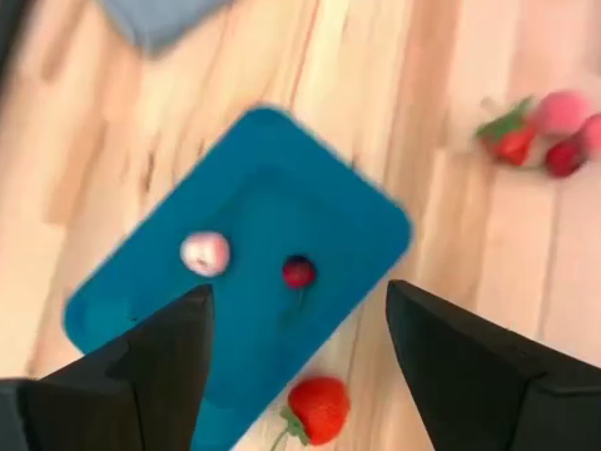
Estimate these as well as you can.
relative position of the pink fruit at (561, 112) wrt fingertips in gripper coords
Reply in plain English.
Travel 19.7 cm right, 3.7 cm up and 19.3 cm forward.
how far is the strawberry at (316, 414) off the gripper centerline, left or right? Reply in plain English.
2.3 cm right, more or less.
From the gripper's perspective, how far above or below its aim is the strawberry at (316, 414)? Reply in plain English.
I'd say 13.6 cm down.
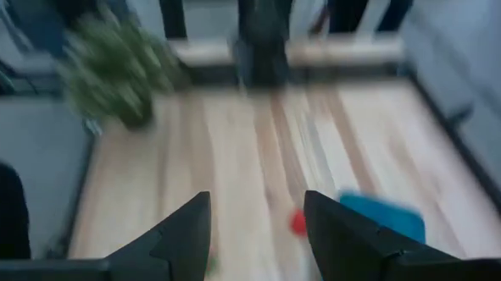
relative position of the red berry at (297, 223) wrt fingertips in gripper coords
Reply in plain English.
Travel 9.8 cm right, 21.4 cm down and 29.2 cm forward.
